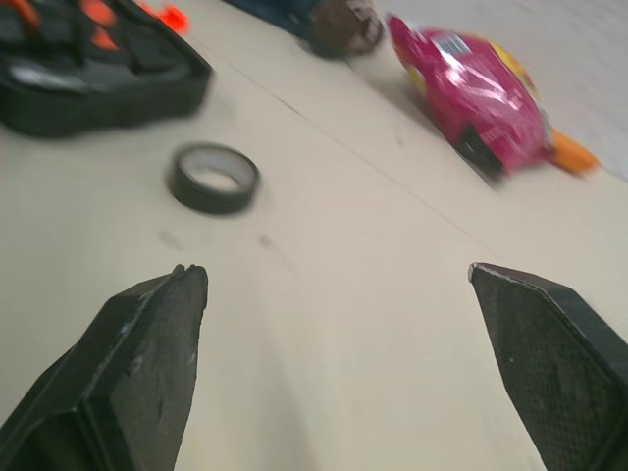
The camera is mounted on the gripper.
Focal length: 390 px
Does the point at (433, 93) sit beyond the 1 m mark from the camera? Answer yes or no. No
